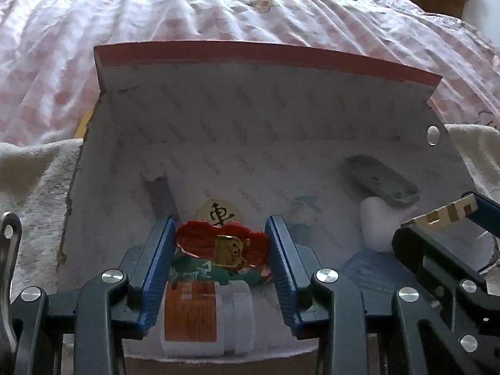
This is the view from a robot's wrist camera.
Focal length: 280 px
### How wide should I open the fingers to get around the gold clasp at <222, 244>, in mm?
11 millimetres

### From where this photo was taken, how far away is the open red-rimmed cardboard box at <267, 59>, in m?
0.175 metres

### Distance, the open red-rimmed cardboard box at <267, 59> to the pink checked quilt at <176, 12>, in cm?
24.8 centimetres

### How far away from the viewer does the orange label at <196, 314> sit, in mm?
109 millimetres

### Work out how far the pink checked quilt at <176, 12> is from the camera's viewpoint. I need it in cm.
36.0 centimetres

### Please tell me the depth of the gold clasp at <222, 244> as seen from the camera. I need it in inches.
4.4 inches

